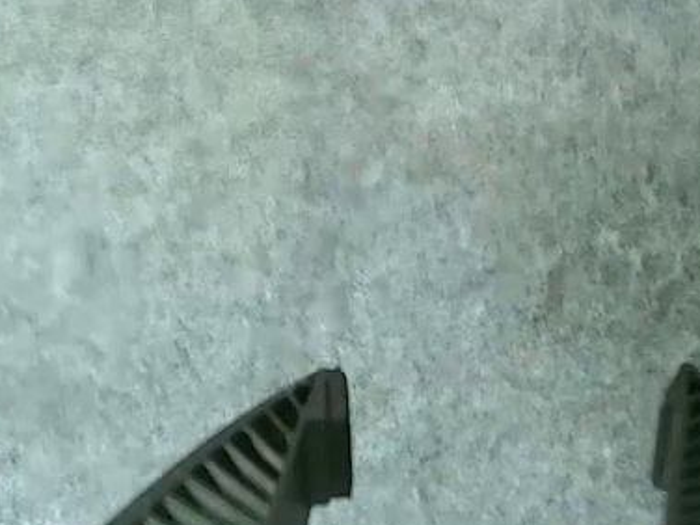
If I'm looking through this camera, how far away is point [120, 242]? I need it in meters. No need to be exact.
0.25 meters
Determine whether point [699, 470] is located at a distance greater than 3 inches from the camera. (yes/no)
yes
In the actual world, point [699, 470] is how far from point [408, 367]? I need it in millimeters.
128 millimeters
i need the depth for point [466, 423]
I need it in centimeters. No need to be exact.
22 centimeters
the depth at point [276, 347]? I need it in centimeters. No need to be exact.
24 centimeters
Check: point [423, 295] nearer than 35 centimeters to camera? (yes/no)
yes
